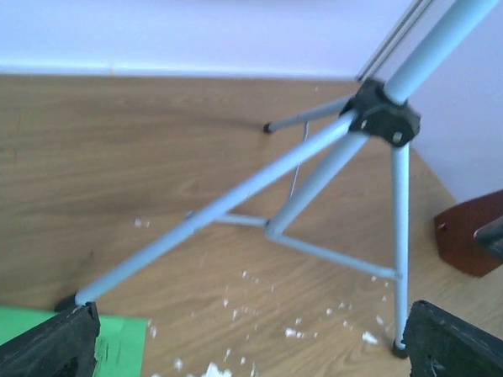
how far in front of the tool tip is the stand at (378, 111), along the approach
Roughly 17.0 cm ahead of the tips.
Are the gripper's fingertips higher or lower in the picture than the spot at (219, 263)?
In the picture, the gripper's fingertips appear lower than the spot at (219, 263).
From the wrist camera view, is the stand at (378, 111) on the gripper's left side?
no
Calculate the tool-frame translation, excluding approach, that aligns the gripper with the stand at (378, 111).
It's 9.3 cm to the right and 3.1 cm up.
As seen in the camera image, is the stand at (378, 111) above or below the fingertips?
In the camera image, the stand at (378, 111) is above the fingertips.
